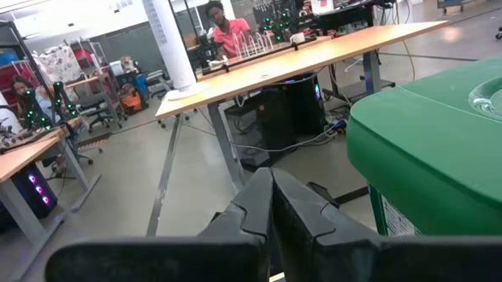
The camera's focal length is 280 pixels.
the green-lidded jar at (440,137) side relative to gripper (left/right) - Right.
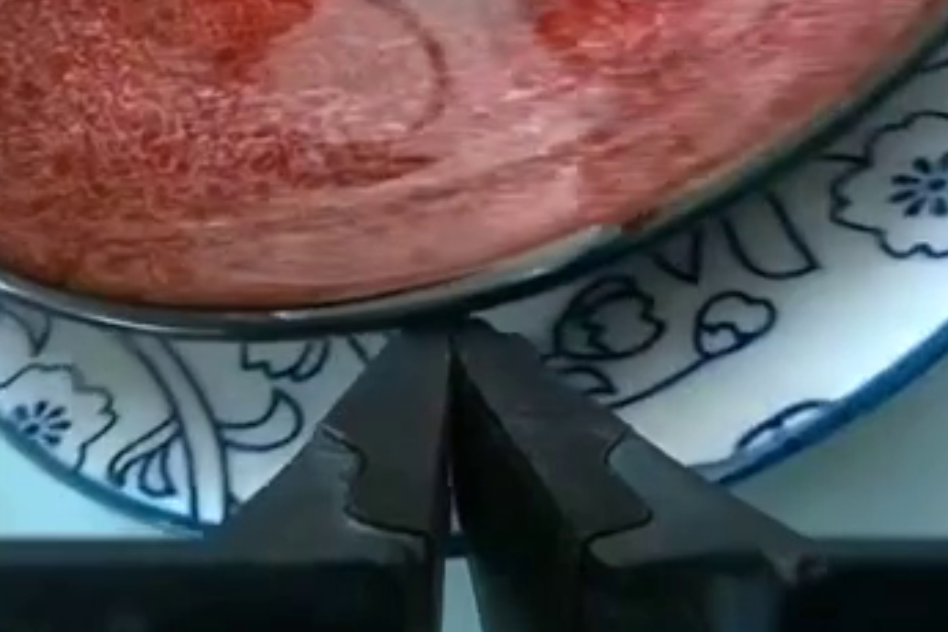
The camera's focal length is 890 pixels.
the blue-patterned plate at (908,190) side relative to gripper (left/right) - Right.
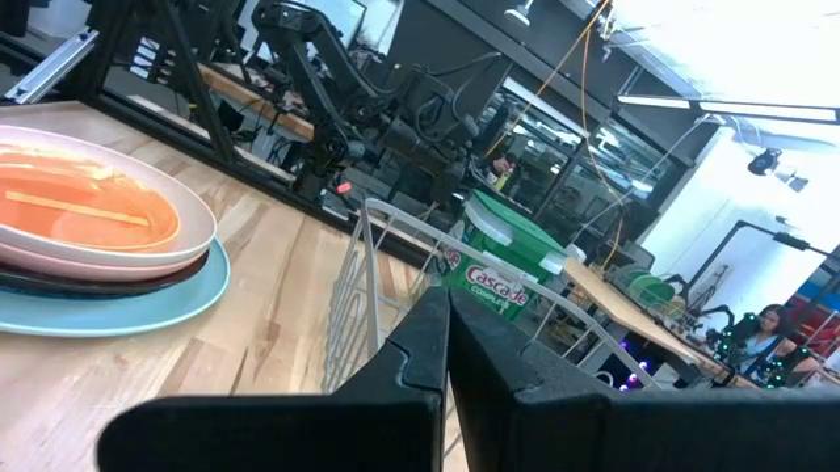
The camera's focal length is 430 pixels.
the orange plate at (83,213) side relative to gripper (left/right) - Left.
